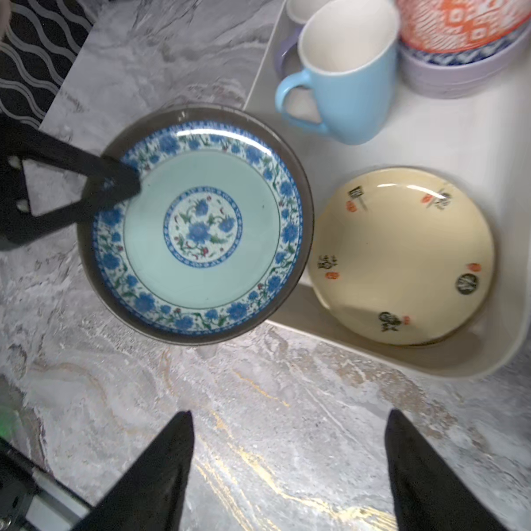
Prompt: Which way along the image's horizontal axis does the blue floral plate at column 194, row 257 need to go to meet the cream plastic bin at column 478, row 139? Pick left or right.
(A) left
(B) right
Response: (B) right

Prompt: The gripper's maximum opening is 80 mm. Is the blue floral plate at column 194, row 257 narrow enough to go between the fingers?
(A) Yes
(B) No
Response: (B) No

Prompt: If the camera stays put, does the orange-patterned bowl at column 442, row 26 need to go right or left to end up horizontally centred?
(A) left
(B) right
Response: (A) left

